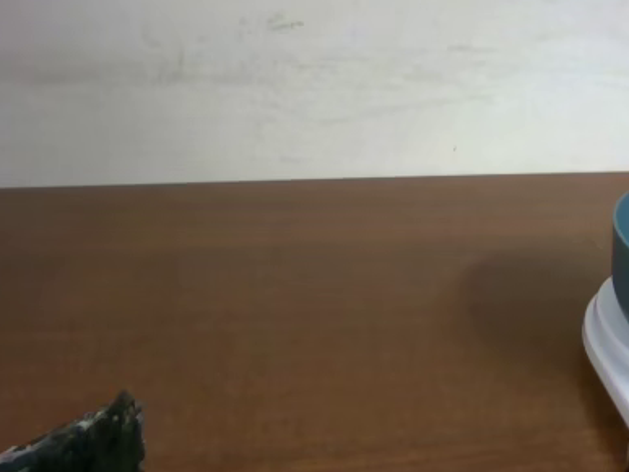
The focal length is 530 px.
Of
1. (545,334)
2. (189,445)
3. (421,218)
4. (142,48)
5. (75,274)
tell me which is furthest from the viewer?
(142,48)

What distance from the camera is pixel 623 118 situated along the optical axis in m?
0.571

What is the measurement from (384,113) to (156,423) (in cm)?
40.3

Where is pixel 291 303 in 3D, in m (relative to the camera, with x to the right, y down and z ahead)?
(-0.017, 0.053, 0.422)

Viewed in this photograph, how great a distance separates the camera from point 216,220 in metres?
0.560

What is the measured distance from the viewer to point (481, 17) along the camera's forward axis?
0.536 metres

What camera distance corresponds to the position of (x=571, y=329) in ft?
1.189

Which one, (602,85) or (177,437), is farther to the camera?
(602,85)

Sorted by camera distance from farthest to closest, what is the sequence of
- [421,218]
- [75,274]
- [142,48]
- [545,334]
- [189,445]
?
[142,48] → [421,218] → [75,274] → [545,334] → [189,445]

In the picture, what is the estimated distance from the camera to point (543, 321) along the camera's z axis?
0.373m

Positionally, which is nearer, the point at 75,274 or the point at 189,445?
the point at 189,445

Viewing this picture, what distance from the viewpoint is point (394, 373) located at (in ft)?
1.126

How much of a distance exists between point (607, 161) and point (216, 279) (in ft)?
1.551

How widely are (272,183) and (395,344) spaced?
31.7 centimetres

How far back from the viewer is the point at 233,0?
0.551m

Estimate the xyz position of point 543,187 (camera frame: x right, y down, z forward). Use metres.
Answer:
(0.263, -0.056, 0.577)

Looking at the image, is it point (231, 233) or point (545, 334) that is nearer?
point (545, 334)

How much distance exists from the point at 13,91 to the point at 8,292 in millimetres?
254

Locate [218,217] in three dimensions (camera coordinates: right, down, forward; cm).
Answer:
(-9.6, -1.9, 56.4)

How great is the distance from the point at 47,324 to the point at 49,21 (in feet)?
1.065

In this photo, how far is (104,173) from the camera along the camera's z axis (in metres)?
0.651

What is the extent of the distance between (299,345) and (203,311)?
89 millimetres

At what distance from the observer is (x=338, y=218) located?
54.1 cm
